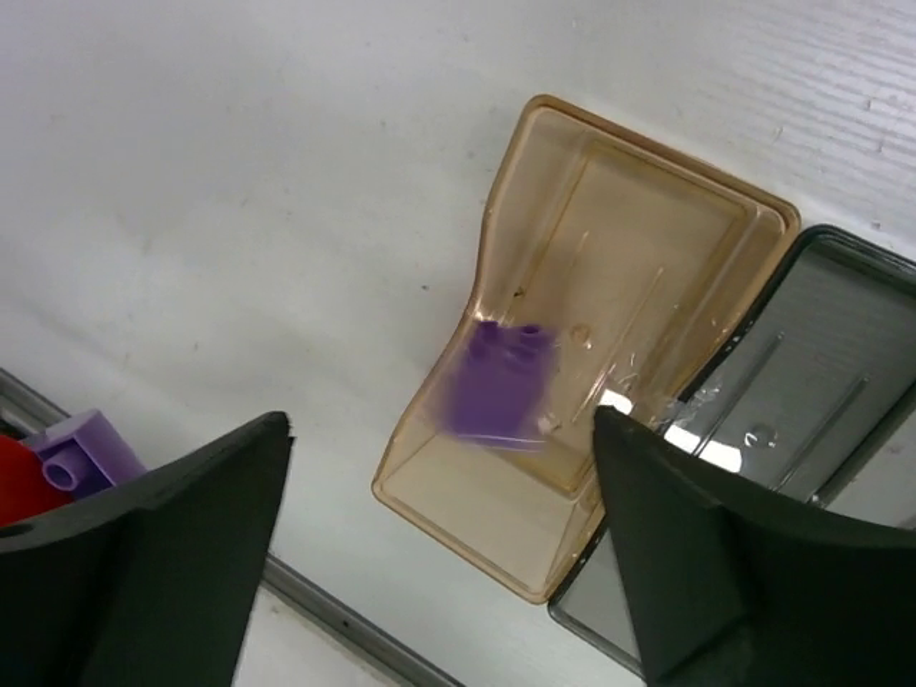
hey, in this photo is the tan tray located at (621,244) on the left or right side of the purple lego located at (88,458)?
right
For the purple lego located at (88,458) to reach the tan tray located at (621,244), which vertical direction in the image does it need to move?
up
Will the fingertips go beyond the tan tray located at (621,244) if the gripper is pushed forward 6.4 cm? Write 1 for yes and 0 for no.
0
